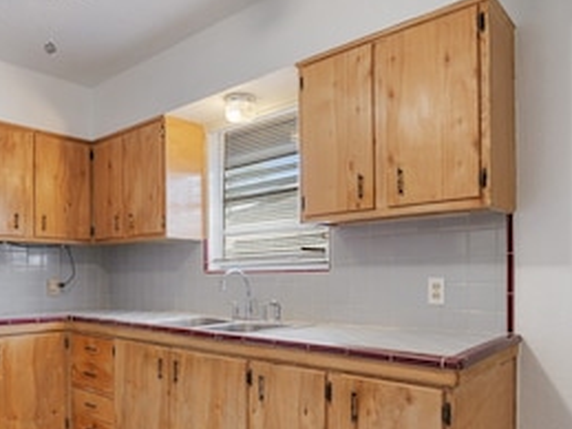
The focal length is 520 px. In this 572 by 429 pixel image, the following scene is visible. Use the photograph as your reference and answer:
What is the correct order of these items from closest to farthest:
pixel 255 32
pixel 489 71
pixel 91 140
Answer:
1. pixel 489 71
2. pixel 255 32
3. pixel 91 140

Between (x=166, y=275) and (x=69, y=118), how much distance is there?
1.39 meters

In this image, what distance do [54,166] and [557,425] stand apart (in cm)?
325

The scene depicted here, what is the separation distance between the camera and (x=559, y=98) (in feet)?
7.04

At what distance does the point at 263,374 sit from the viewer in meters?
2.02

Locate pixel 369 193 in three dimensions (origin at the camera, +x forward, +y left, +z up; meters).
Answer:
(2.20, -0.33, 0.06)

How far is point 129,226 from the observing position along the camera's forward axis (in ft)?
11.1

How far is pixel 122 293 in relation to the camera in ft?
12.7

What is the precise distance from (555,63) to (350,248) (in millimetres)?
1123

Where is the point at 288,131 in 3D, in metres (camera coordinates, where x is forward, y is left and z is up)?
(3.11, 0.00, 0.44)

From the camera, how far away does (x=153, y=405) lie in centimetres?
246

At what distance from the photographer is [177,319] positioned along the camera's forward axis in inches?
115

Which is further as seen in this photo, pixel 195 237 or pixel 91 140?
pixel 91 140

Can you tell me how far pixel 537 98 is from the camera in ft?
7.19

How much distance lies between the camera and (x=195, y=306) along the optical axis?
3.32 metres

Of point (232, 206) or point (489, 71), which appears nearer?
point (489, 71)

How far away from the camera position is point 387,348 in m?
1.76

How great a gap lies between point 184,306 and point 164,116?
3.95 feet

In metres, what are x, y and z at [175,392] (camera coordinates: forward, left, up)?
(2.36, 0.53, -0.85)

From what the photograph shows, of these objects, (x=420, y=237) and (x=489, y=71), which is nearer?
(x=489, y=71)

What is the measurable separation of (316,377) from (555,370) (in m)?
0.93

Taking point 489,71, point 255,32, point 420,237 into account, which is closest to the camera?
point 489,71

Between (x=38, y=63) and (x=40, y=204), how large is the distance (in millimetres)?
954
